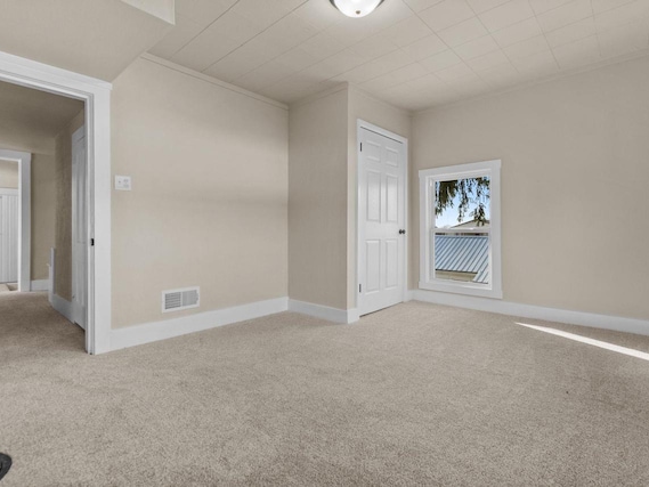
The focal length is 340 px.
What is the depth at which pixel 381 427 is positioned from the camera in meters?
1.69

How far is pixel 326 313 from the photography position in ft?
12.8

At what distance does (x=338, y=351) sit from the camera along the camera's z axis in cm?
280

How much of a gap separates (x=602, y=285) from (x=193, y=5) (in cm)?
440

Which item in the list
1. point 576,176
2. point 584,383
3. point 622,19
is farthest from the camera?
point 576,176

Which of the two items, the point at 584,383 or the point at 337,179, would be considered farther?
the point at 337,179

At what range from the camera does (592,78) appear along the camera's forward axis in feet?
11.2

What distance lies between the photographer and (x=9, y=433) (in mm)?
1649

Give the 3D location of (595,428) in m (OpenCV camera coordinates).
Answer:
(1.35, 0.92, 1.68)

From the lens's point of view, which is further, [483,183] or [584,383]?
[483,183]

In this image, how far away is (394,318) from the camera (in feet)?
12.6

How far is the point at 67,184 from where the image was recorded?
4230 millimetres

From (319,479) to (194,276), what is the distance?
257cm

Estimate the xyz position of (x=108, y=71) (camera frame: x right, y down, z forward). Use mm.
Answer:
(-1646, -1314, 2618)

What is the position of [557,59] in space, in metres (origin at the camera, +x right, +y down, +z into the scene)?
(2.25, -1.78, 3.28)

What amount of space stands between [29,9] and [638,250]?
4960 mm

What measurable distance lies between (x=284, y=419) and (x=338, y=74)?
322 cm

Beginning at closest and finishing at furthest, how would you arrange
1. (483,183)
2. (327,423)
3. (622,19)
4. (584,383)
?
(327,423), (584,383), (622,19), (483,183)

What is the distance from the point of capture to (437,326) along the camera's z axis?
138 inches

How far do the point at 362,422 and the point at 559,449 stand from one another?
2.91 ft

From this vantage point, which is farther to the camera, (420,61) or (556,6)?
(420,61)

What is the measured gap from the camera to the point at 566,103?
357 centimetres

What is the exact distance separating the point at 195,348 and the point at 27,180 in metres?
5.38
